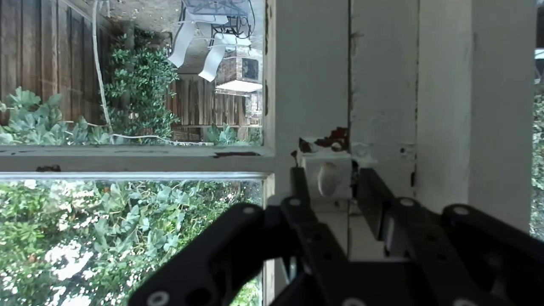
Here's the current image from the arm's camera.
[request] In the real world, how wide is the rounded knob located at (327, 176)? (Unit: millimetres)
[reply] 14 millimetres
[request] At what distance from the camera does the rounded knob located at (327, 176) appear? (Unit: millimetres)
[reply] 176 millimetres
